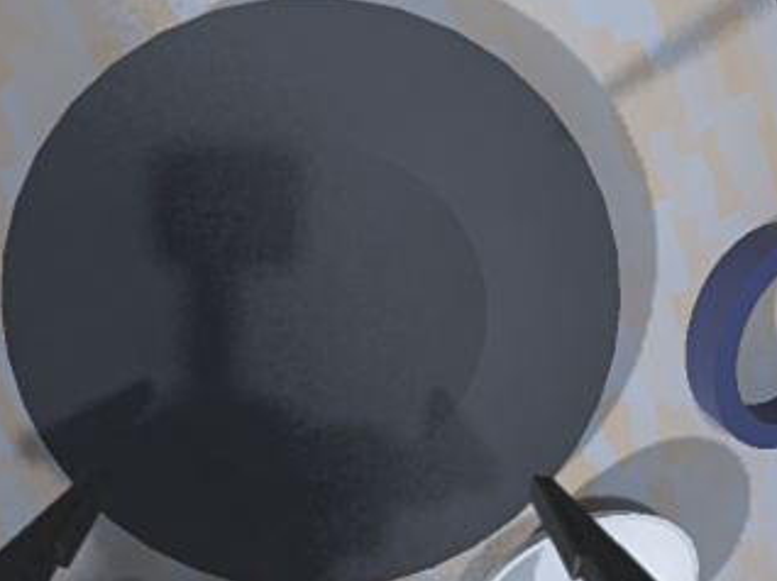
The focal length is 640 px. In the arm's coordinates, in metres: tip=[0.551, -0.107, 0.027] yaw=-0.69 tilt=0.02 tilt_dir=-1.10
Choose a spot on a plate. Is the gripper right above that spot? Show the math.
Plate: pixel (311, 291)
Going straight down, the gripper lands at: (319, 333)
Error right in the picture: about -0.003 m
Error up in the picture: about 0.017 m
Picture right, in the arm's axes = (cos(yaw), sin(yaw)) = (cos(-0.69), sin(-0.69)) = (0.771, -0.637)
Picture up, in the arm's axes = (-sin(yaw), cos(yaw)) = (0.637, 0.771)
Move = error right * picture right + error up * picture up = -0.003 * (0.771, -0.637) + 0.017 * (0.637, 0.771) = (0.009, 0.015) m
New position = tip + move = (0.551, -0.107) + (0.009, 0.015) = (0.560, -0.092) m
Length of the move = sqrt(0.009^2 + 0.015^2) = 0.017 m
Lined up (within 0.02 m)? 0.017 < 0.02, so yes
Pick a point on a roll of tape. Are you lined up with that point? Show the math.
Roll of tape: pixel (731, 308)
Going straight down, the gripper lands at: (319, 333)
Error right in the picture: about 0.163 m
Error up in the picture: about 0.016 m
Picture right, in the arm's axes = (cos(yaw), sin(yaw)) = (cos(-0.69), sin(-0.69)) = (0.771, -0.637)
Picture up, in the arm's axes = (-sin(yaw), cos(yaw)) = (0.637, 0.771)
Move = error right * picture right + error up * picture up = 0.163 * (0.771, -0.637) + 0.016 * (0.637, 0.771) = (0.136, -0.091) m
New position = tip + move = (0.551, -0.107) + (0.136, -0.091) = (0.687, -0.198) m
Length of the move = sqrt(0.136^2 + (-0.091)^2) = 0.164 m
Lined up (within 0.02 m)? 0.164 >= 0.02, so no
